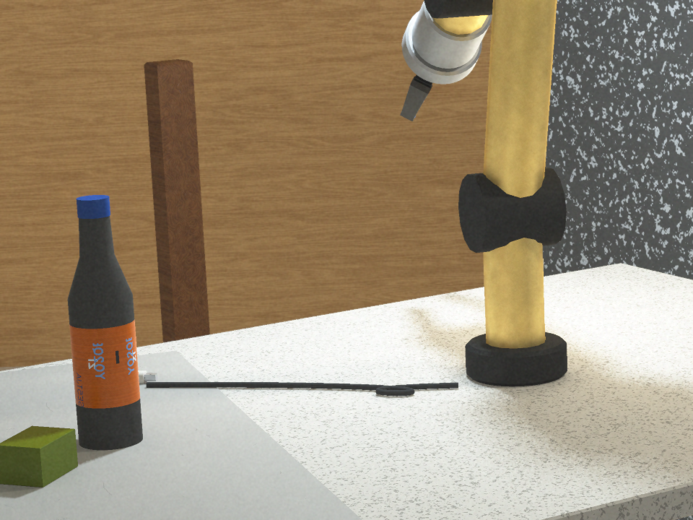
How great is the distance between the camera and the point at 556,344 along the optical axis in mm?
1879

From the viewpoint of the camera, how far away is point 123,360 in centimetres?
170.2

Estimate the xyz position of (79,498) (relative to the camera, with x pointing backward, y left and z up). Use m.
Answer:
(-1.574, 0.227, -0.202)

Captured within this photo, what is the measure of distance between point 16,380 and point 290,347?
305 millimetres

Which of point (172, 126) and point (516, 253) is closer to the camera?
point (516, 253)

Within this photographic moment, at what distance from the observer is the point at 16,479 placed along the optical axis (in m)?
1.617

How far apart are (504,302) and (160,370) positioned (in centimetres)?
38.6

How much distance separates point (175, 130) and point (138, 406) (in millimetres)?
1364

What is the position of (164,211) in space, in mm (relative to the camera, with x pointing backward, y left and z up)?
(-3064, 301, 79)

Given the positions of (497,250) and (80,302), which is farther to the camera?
(497,250)

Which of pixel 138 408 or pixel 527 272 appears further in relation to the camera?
pixel 527 272

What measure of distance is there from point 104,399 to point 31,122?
372.7 centimetres

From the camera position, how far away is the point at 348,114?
5.272 m

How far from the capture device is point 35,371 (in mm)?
2013

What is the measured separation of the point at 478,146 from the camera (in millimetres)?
5269

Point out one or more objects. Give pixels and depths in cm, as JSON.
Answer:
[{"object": "block", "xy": [37, 456], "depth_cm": 160.4}]

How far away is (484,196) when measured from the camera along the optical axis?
1.830 metres

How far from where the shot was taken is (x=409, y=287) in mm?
5361
